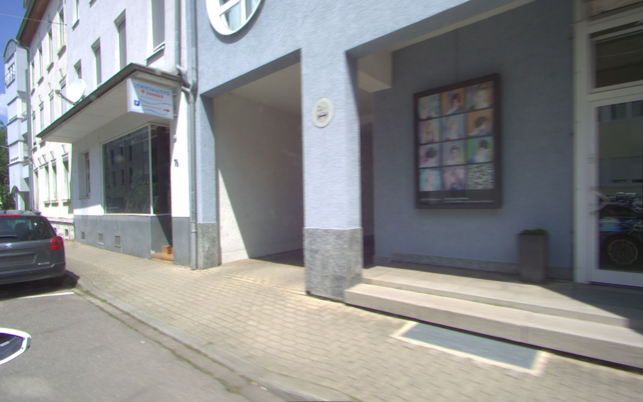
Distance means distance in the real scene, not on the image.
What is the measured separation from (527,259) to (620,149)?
9213mm

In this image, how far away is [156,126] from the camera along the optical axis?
903cm

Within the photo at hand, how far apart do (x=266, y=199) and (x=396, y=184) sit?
4.11 meters

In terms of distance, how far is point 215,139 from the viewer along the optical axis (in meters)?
7.30

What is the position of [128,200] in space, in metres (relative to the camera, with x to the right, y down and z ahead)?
(-6.04, -0.21, 10.26)

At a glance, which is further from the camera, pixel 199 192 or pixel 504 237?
pixel 199 192

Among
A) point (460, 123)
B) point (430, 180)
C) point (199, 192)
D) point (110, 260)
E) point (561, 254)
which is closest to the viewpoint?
point (561, 254)

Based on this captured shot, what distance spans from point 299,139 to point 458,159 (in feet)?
19.2

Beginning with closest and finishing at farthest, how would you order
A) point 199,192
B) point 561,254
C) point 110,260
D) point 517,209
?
point 561,254
point 517,209
point 199,192
point 110,260

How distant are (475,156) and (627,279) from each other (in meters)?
2.27

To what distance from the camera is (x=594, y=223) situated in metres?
4.01

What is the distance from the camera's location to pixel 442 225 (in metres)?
5.40

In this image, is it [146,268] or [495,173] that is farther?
[146,268]

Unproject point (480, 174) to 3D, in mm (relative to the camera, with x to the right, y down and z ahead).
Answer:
(2353, -467, 4881)

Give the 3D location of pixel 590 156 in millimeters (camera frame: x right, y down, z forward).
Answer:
(3301, -592, 4042)

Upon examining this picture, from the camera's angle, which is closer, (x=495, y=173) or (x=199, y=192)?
(x=495, y=173)

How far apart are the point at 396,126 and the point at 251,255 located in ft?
15.7

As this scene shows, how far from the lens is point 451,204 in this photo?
512 cm

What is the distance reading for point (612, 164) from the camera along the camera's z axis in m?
10.3

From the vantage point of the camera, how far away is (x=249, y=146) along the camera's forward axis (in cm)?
838

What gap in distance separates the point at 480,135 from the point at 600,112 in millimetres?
1372

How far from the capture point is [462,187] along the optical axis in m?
5.05

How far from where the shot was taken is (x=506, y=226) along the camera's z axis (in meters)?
4.78
